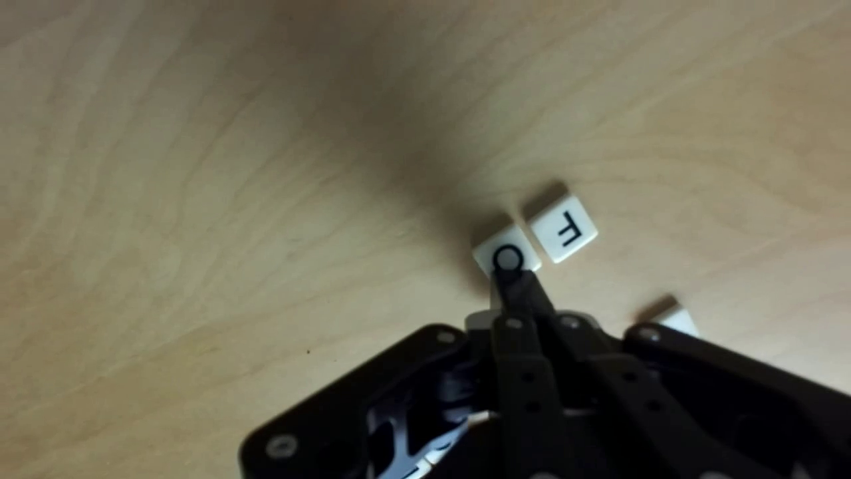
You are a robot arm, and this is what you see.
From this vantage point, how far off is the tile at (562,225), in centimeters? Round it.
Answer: about 17 cm
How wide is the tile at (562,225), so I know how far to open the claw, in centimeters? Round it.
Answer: about 2 cm
